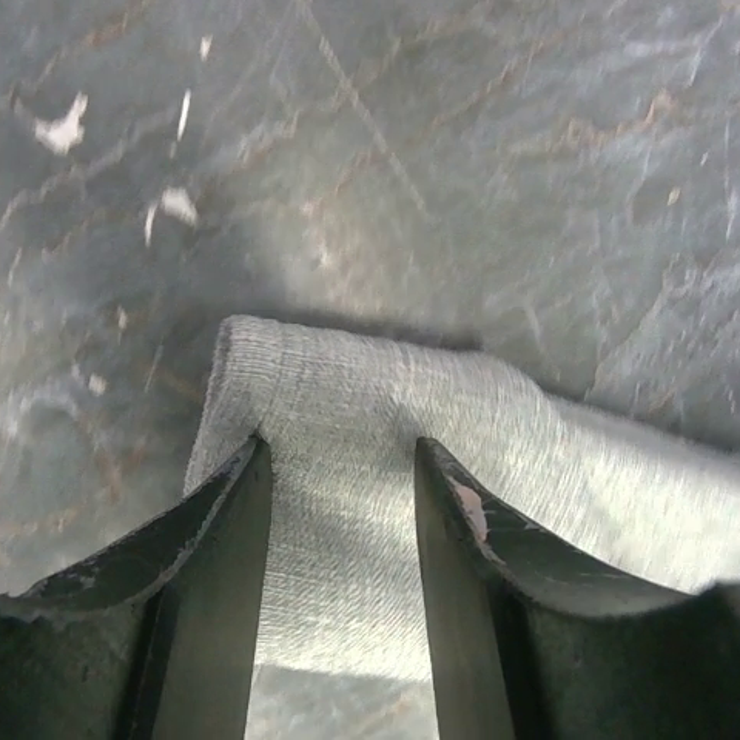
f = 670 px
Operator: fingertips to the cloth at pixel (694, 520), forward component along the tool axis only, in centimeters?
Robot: 0.6 cm
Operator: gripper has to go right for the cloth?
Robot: Yep
